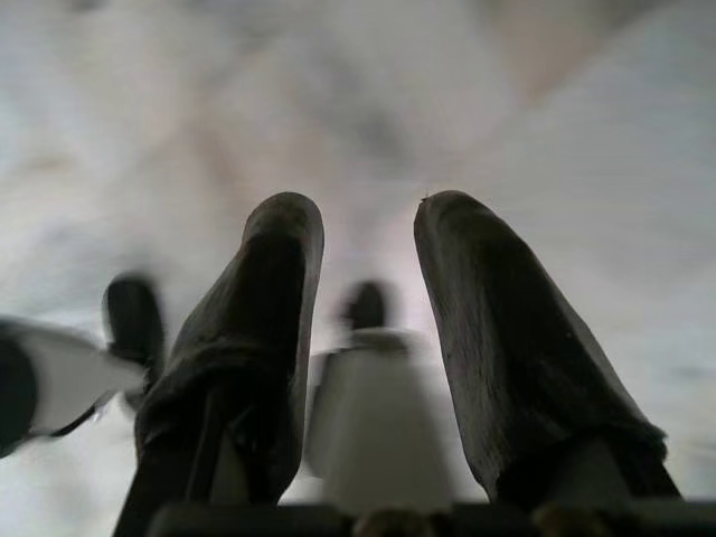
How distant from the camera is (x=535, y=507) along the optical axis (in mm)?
84

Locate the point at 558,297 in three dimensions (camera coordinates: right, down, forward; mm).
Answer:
(35, 6, 79)

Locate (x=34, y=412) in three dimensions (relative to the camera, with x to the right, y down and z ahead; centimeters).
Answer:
(-23.2, 10.8, 32.4)

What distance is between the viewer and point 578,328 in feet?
0.27

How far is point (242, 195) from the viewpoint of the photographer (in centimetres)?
62.4

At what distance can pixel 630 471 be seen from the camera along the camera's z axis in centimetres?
7.1

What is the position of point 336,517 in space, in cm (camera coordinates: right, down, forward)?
(-0.3, 3.2, 5.6)

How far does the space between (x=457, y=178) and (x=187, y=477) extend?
0.58 m

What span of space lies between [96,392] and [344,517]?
452 millimetres

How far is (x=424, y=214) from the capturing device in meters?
0.10

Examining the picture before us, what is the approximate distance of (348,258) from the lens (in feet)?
2.03

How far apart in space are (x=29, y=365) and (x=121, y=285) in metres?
0.31

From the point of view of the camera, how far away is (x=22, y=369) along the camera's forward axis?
31.9 centimetres

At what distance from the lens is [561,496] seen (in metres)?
0.08

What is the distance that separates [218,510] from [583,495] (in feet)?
0.20

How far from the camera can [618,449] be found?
0.241ft

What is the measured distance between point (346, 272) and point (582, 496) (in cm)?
54.8
